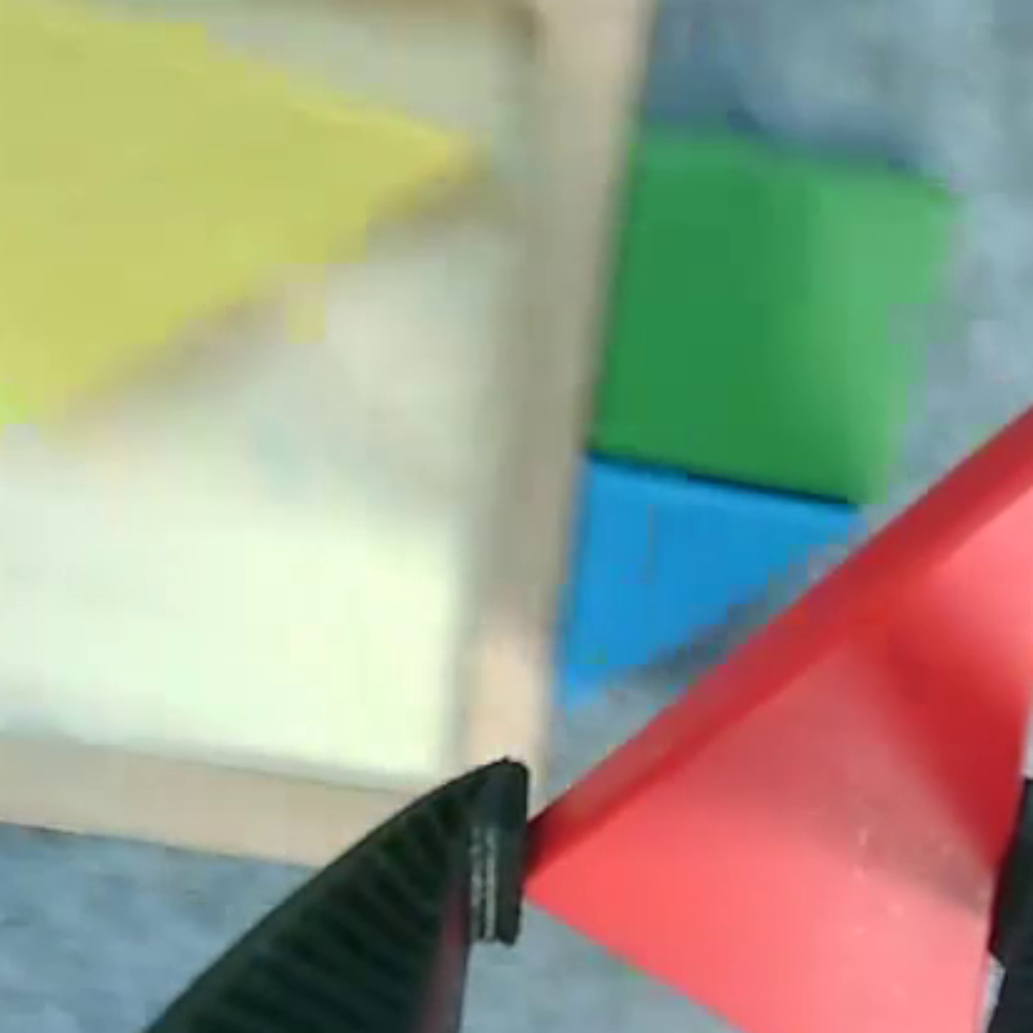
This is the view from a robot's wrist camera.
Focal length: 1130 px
Query: Would the green square go between two walls 2 centimeters apart? Answer yes or no.
Result: No.
Query: What's the z-distance of the green square from the camera?
Result: It's roughly 12.3 centimeters from the lens.
Query: Estimate the camera's range to the yellow triangle at (x=86, y=176).
Result: Close to 12.0 centimeters.
